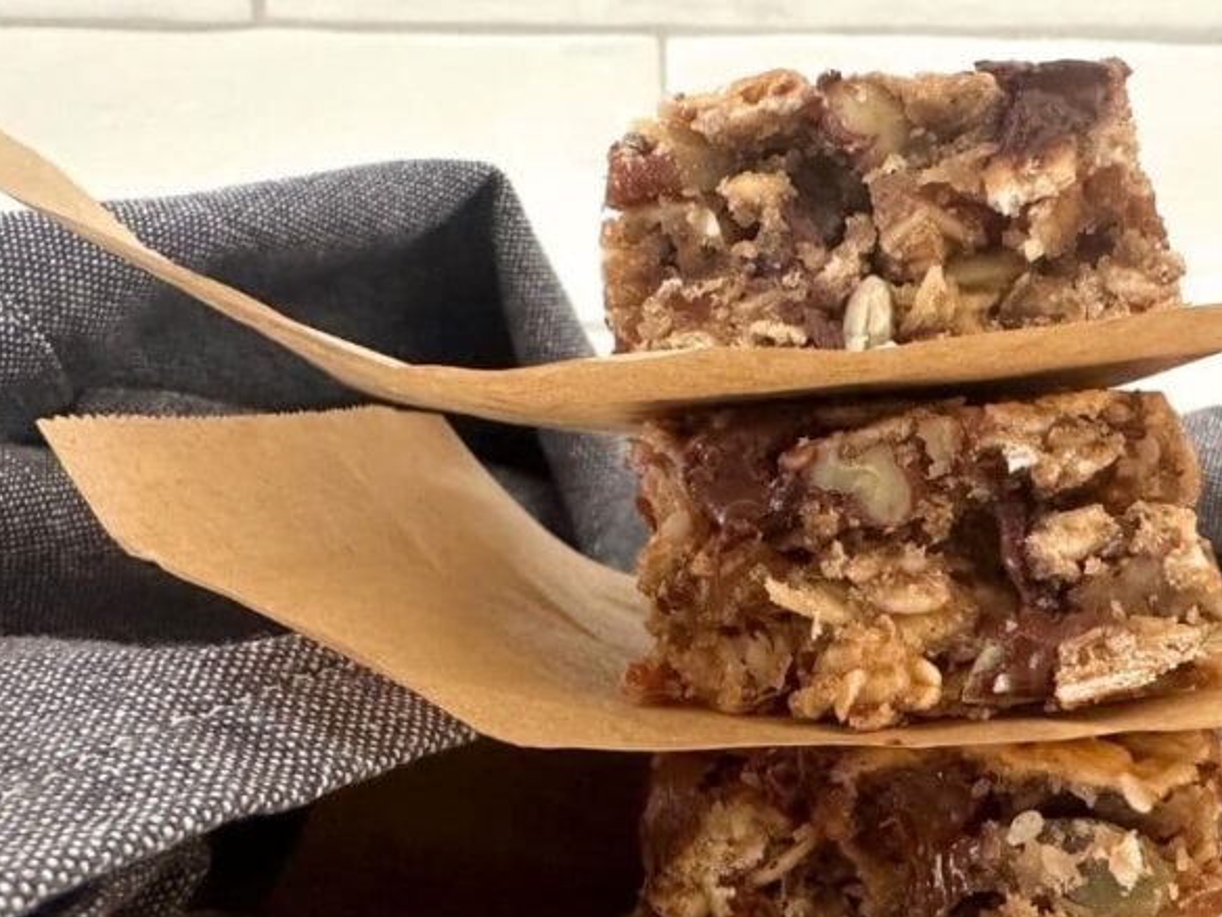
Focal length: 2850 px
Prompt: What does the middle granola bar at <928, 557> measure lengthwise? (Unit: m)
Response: 0.047 metres

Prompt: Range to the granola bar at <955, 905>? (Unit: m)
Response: 0.233 metres

